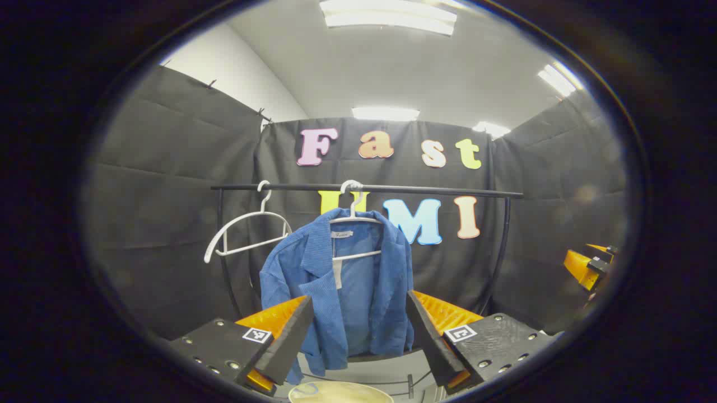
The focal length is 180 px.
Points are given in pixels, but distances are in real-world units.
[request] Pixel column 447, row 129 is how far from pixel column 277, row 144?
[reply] Looks like 156.1 cm.
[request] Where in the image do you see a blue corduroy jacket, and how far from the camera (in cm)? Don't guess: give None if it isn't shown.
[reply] column 350, row 280, 57.0 cm
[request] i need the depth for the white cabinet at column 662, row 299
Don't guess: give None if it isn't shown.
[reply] None
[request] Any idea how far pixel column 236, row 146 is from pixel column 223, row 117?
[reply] I get 33.5 cm.
